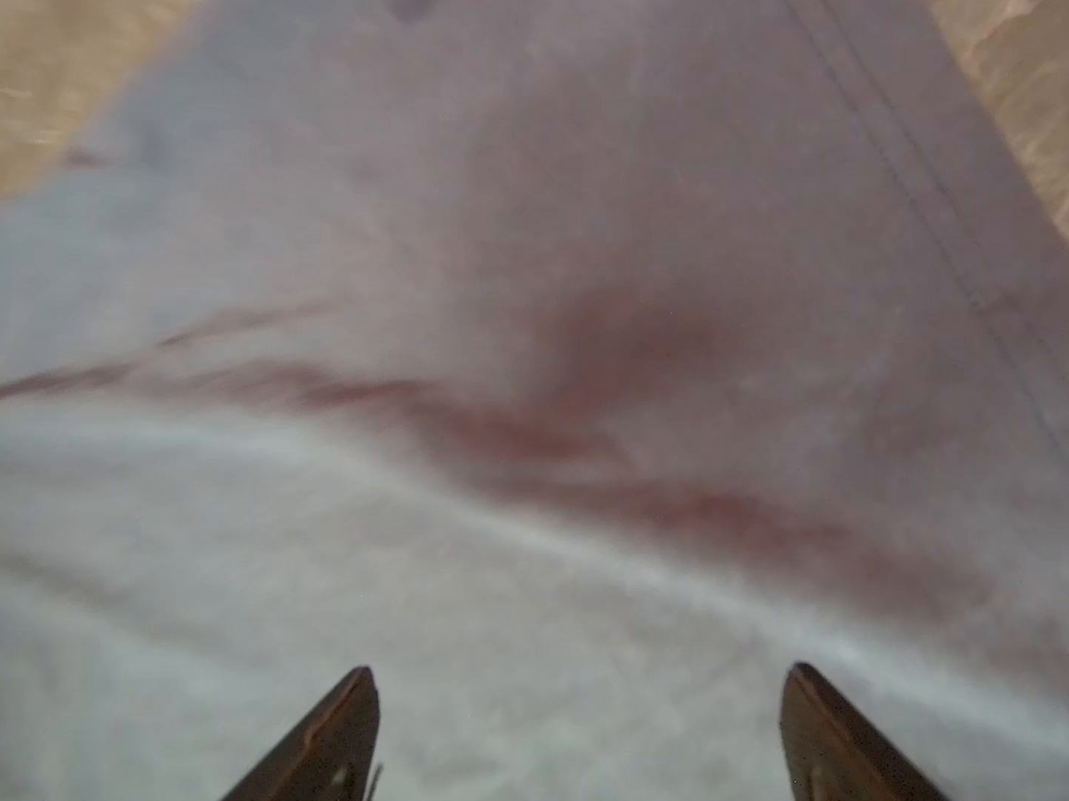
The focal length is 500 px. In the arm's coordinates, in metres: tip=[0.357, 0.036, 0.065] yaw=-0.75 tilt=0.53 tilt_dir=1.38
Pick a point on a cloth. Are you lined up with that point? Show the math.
Cloth: at (545, 344)
Spot straight below the gripper: (618, 598)
Error right in the picture ≈ -0.020 m
Error up in the picture ≈ 0.067 m
Picture right, in the arm's axes = (cos(yaw), sin(yaw)) = (cos(-0.75), sin(-0.75)) = (0.732, -0.682)
Picture up, in the arm's axes = (-sin(yaw), cos(yaw)) = (0.682, 0.732)
Move = error right × picture right + error up × picture up = -0.020 × (0.732, -0.682) + 0.067 × (0.682, 0.732) = (0.031, 0.063) m
Goal = tip + move = (0.357, 0.036) + (0.031, 0.063) = (0.388, 0.099) m
Distance to move = √(0.031² + 0.063²) = 0.070 m
Lined up (within 0.02 m)? 0.070 ≥ 0.02, so no
